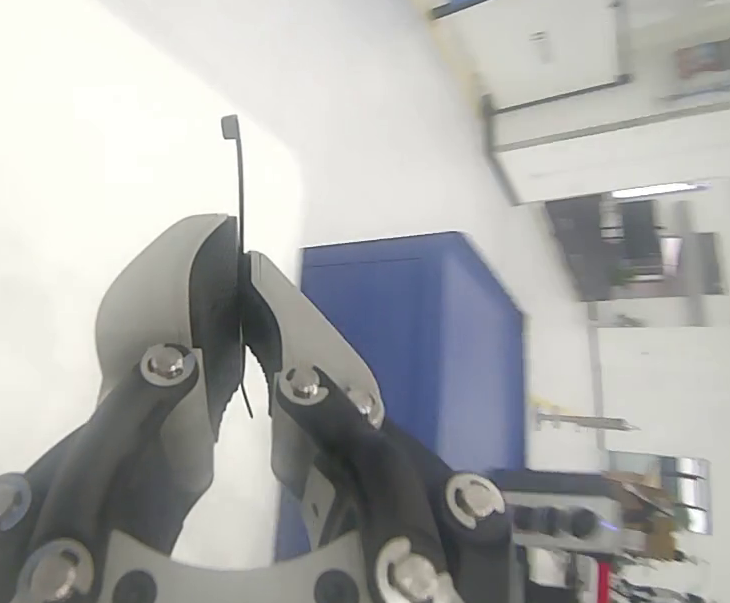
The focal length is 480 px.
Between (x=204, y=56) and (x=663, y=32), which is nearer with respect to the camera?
(x=204, y=56)

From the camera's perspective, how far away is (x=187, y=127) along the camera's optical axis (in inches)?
15.51

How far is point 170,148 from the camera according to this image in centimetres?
37.7

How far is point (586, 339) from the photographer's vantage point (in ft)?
22.575

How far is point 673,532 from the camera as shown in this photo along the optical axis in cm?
266.0

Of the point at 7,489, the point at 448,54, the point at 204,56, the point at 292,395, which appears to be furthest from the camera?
the point at 448,54

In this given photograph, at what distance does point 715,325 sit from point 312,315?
7268 millimetres

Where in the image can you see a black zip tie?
(241, 186)

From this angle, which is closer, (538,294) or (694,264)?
(538,294)

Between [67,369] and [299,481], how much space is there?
0.892 ft

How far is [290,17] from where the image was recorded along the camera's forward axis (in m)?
1.815

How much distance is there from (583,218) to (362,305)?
228.43 inches

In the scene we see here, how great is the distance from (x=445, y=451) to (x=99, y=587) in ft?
1.727

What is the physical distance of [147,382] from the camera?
0.275ft

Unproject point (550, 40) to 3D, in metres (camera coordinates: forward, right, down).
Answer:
(3.684, 1.350, -1.902)

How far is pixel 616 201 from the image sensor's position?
219.70 inches

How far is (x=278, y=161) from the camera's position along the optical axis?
1.712 feet

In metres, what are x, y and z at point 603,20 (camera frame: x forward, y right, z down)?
(3.502, 1.637, -1.928)
